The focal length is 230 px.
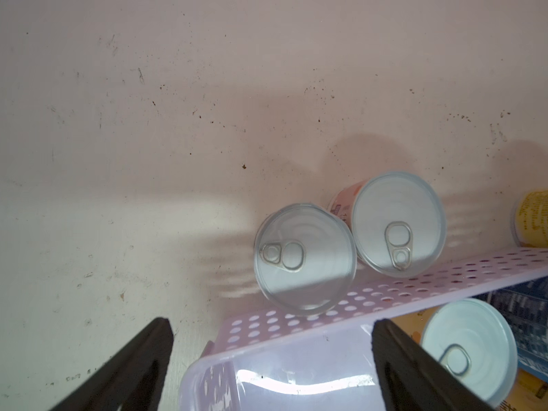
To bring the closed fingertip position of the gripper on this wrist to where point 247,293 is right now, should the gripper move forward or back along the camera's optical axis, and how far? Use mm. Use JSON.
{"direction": "forward", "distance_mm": 122}

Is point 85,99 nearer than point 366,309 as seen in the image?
No

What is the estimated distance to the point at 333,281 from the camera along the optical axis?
16.7 centimetres

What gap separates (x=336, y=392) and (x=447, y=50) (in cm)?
35.7

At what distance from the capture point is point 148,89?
22.5 centimetres

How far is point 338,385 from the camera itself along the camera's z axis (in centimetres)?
21.9

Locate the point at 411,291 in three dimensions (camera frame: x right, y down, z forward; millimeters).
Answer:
(105, 62, 178)

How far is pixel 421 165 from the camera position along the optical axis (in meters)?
0.244

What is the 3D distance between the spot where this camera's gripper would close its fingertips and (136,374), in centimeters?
4.9

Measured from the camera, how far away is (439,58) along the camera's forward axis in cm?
25.7

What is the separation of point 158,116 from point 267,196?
0.428ft

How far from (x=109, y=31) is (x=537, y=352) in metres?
0.441

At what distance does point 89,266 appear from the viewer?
0.680ft

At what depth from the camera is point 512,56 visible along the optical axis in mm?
266

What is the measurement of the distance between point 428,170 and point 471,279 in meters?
0.111

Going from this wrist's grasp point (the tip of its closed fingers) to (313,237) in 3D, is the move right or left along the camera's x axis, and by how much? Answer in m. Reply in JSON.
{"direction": "right", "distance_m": 0.030}

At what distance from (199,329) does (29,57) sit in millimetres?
294

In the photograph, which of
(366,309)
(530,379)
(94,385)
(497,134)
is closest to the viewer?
(94,385)

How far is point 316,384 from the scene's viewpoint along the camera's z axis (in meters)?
0.217

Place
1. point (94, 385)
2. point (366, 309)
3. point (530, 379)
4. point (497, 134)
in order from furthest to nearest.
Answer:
point (497, 134) > point (530, 379) > point (366, 309) > point (94, 385)

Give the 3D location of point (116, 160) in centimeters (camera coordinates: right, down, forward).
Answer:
(-15.1, -4.0, 21.7)

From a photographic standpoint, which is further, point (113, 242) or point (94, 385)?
point (113, 242)

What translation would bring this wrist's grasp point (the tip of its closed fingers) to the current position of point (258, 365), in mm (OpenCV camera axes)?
(-14, 88, 116)

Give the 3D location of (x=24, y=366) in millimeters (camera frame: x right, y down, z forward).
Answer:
(-214, 130, 197)

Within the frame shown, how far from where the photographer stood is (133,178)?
21.7 centimetres

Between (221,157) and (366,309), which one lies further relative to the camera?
(221,157)

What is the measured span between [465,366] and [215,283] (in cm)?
20.4
